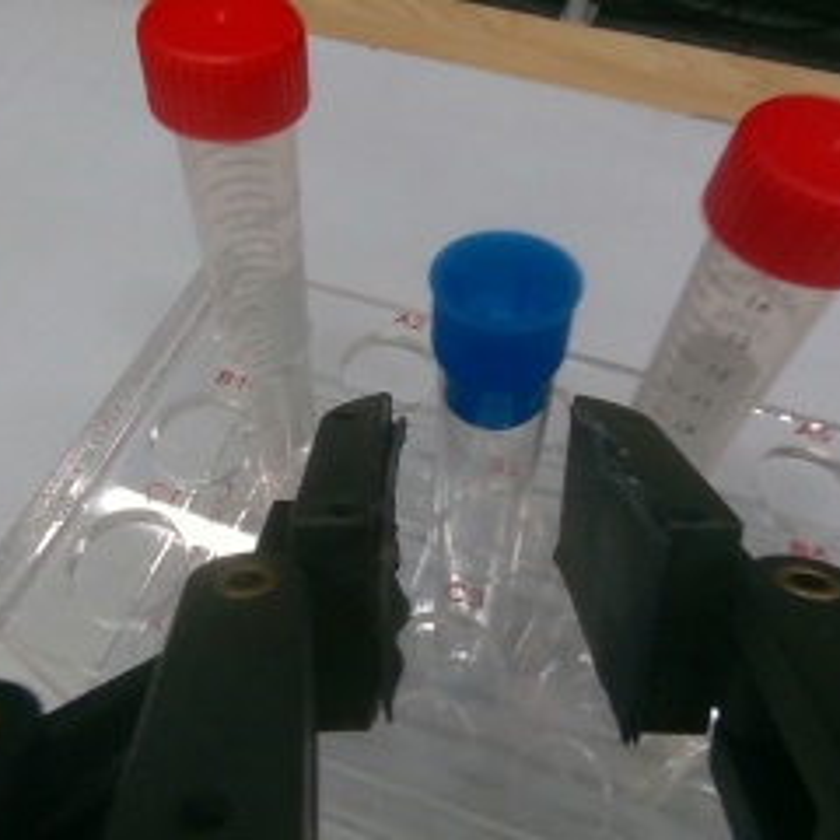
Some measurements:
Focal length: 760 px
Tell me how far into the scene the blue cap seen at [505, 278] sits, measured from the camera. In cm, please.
6.7
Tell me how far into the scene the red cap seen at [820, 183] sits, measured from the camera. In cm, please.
7.6
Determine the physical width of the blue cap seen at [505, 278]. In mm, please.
12
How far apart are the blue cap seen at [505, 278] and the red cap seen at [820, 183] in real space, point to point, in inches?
1.4
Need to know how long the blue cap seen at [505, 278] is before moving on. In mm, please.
19
